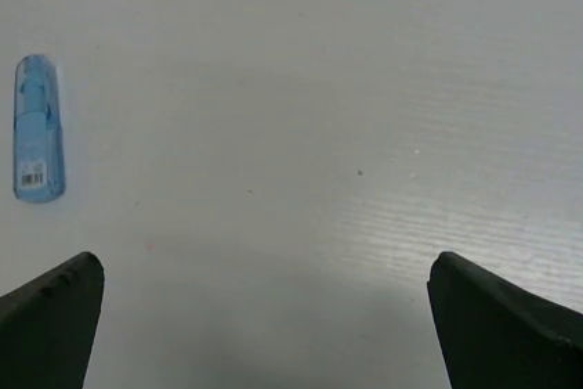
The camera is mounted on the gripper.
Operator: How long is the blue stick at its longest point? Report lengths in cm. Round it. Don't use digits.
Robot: eight centimetres
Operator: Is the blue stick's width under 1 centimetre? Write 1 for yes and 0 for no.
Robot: 0
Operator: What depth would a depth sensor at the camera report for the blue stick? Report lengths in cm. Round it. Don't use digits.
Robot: twenty-nine centimetres
